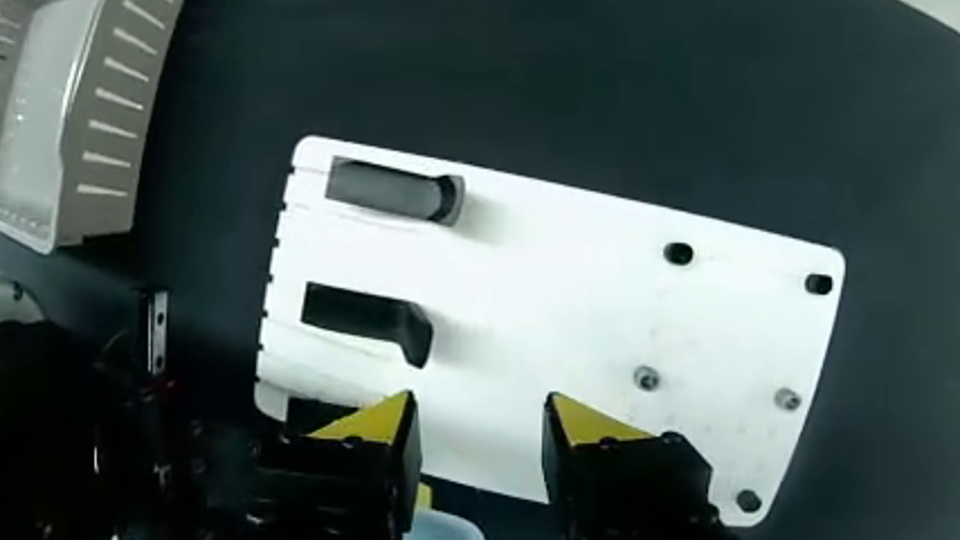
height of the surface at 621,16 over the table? 0.0 inches.
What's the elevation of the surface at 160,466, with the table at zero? 5.0 inches.
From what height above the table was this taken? 9.1 inches.
